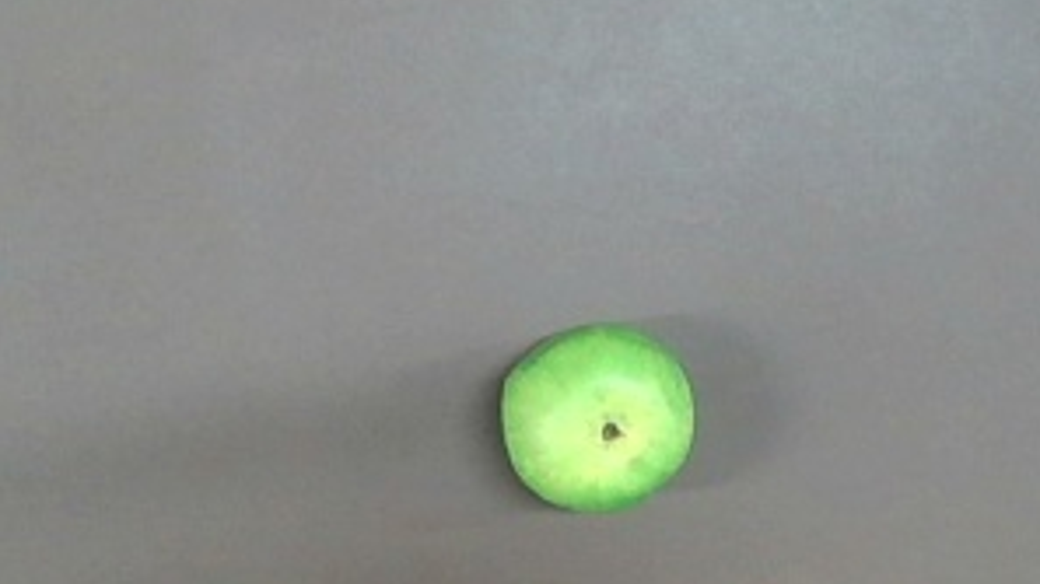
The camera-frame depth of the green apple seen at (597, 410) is 53 centimeters.
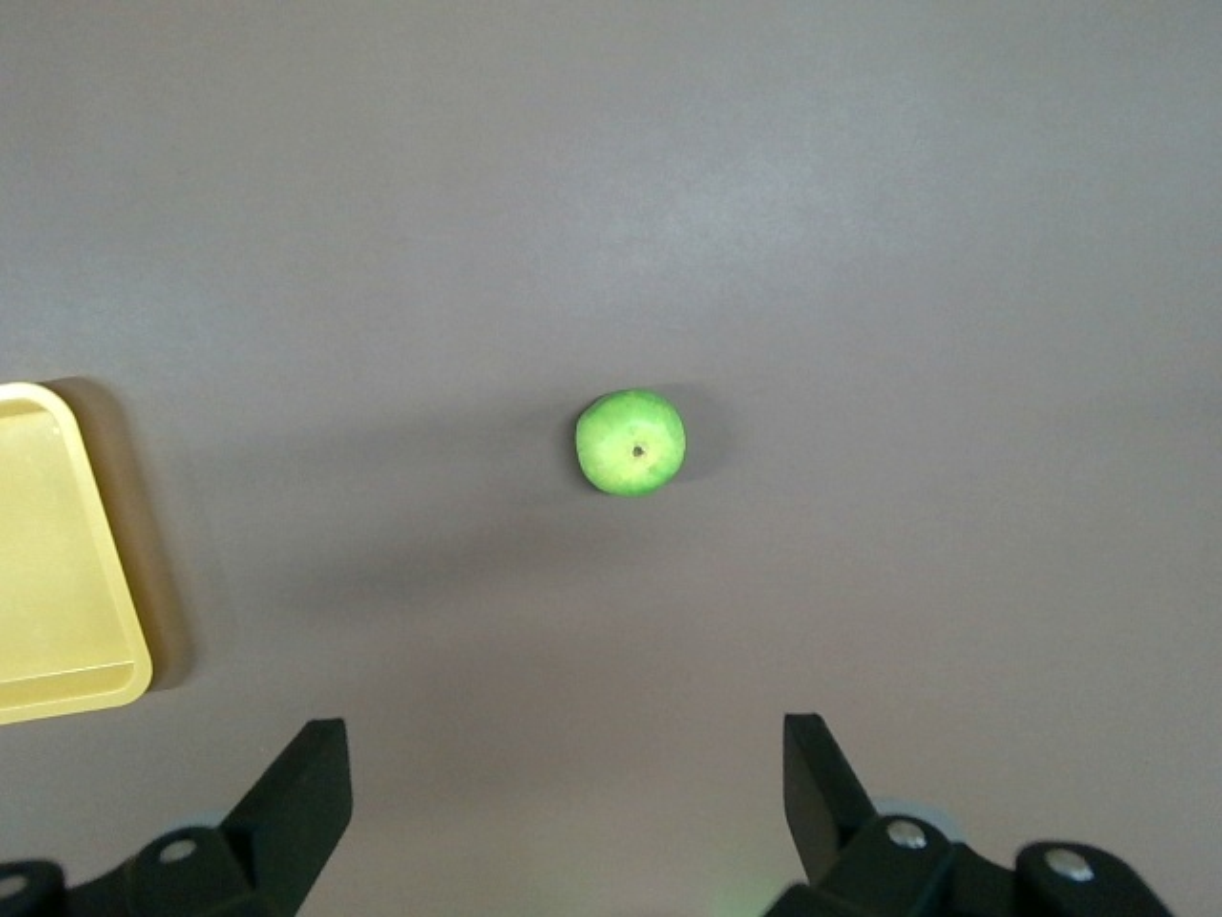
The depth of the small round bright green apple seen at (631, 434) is 51 centimeters.
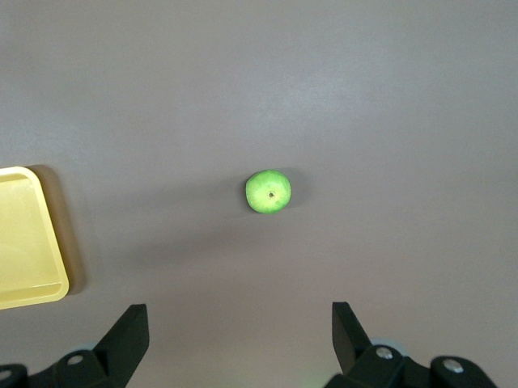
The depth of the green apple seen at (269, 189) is 52 centimeters.
